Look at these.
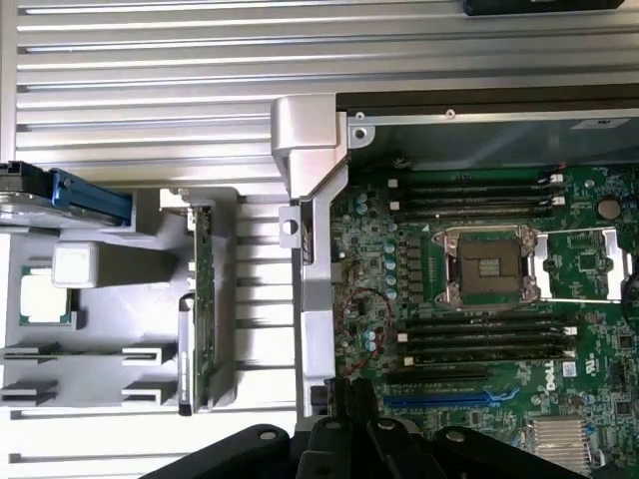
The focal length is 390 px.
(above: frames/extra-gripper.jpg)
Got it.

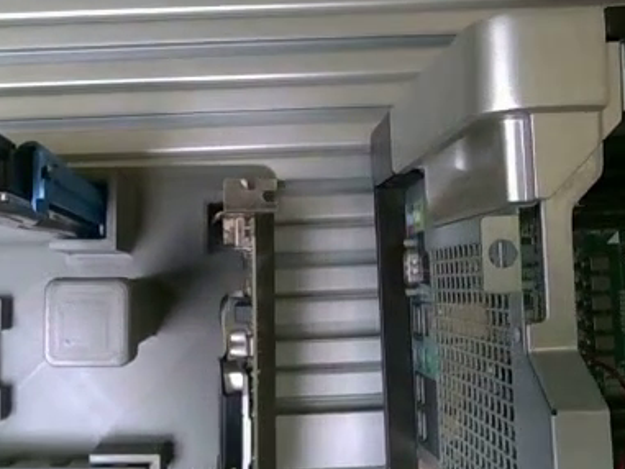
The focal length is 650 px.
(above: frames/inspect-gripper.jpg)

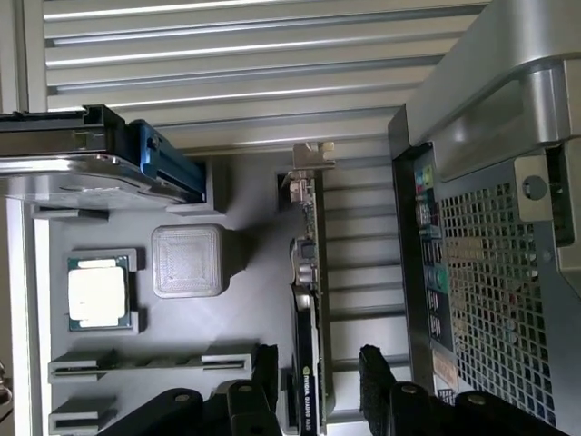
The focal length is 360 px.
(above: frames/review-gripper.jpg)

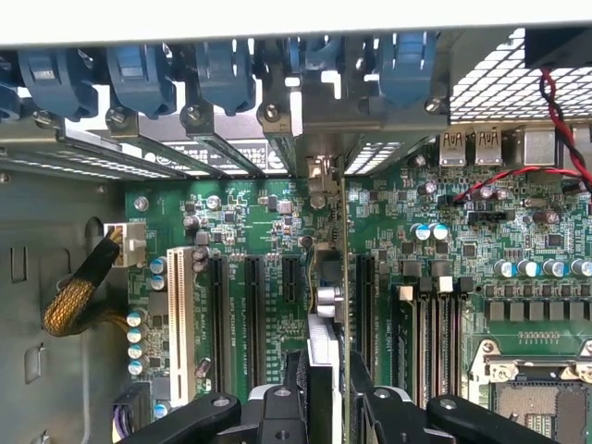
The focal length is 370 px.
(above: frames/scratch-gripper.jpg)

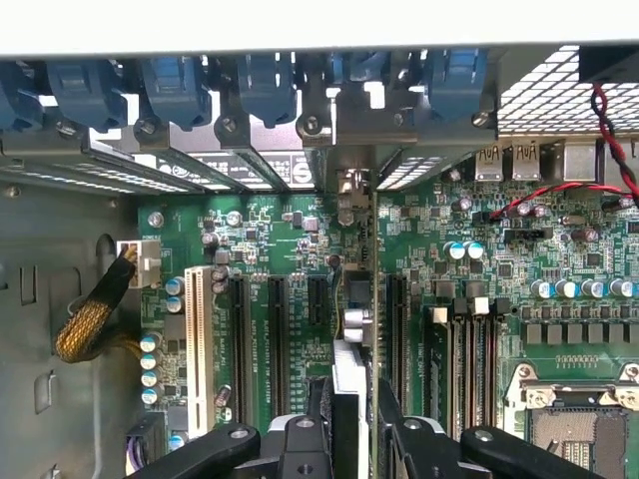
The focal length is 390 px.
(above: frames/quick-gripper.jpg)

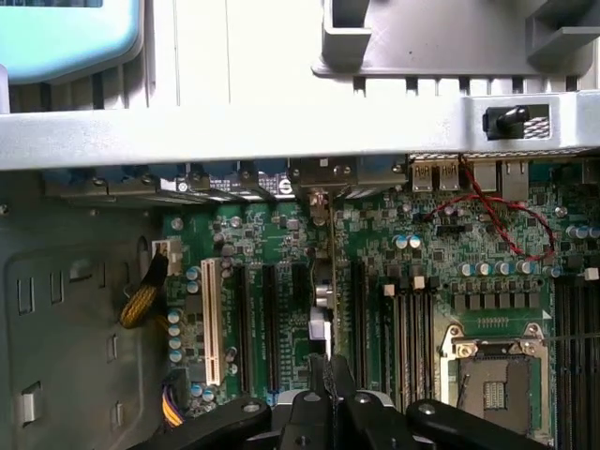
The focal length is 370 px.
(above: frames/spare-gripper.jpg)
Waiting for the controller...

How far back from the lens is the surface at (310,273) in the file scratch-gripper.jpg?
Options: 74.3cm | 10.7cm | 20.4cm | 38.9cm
20.4cm

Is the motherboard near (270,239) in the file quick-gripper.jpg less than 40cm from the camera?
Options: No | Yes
Yes

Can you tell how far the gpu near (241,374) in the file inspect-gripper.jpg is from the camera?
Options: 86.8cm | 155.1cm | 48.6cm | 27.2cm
27.2cm

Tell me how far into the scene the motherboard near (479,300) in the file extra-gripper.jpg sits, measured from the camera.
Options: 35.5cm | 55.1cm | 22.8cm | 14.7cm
35.5cm

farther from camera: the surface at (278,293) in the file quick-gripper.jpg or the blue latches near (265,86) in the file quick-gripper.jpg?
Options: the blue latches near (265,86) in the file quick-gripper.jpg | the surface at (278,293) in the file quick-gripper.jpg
the surface at (278,293) in the file quick-gripper.jpg

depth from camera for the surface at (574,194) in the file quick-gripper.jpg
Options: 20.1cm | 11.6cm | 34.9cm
20.1cm

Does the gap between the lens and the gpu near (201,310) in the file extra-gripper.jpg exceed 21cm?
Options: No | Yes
Yes

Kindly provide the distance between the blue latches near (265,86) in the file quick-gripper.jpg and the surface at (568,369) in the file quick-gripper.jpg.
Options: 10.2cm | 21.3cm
21.3cm

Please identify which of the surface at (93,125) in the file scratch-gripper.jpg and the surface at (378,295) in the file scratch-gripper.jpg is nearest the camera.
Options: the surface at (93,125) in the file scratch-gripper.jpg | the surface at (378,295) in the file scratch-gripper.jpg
the surface at (93,125) in the file scratch-gripper.jpg

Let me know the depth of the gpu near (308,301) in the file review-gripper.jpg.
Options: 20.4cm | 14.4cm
20.4cm

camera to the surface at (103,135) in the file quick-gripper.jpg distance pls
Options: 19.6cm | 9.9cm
9.9cm

